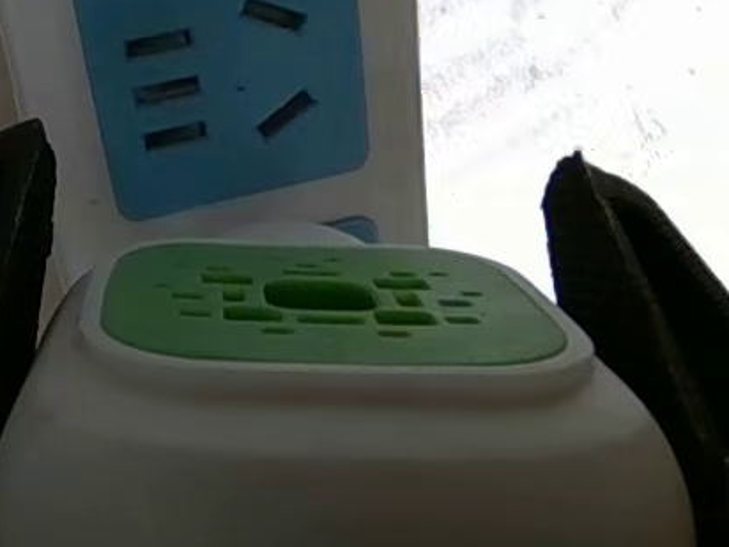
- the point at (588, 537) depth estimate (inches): 3.0
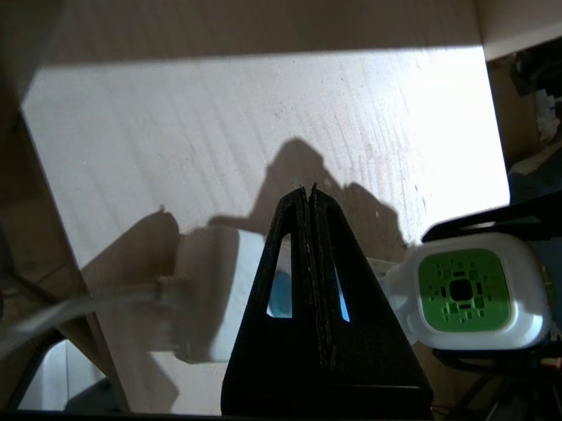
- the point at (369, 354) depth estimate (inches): 2.9
